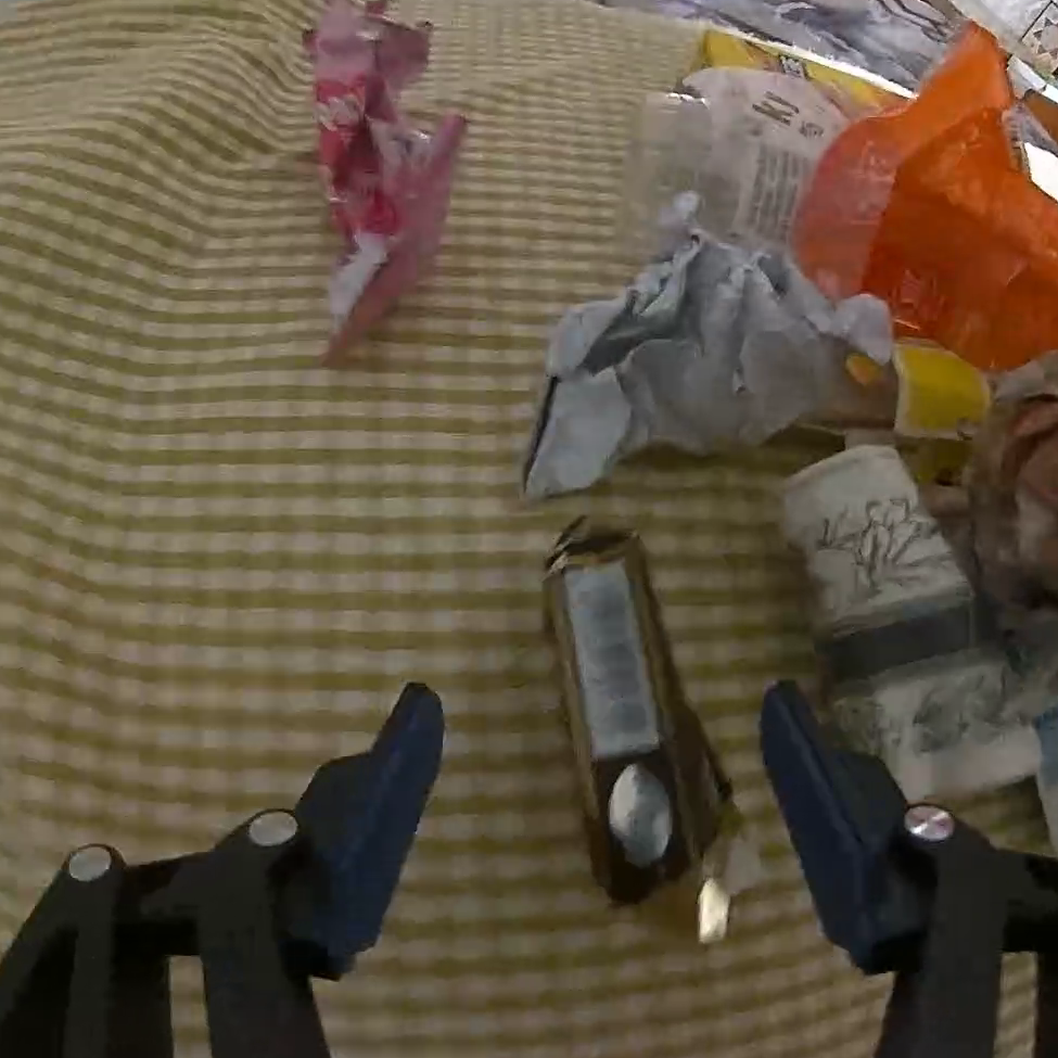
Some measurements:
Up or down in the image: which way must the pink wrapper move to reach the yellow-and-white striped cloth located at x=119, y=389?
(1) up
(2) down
2
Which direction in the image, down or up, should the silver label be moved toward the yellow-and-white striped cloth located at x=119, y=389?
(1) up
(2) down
1
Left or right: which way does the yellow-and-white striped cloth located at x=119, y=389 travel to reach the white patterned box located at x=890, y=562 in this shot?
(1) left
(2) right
2
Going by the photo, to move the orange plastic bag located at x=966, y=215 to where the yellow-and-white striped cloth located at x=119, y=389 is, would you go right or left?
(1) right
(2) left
2
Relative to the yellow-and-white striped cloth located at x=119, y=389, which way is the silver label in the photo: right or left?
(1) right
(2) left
1
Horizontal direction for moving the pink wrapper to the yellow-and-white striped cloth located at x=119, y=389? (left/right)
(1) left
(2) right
1
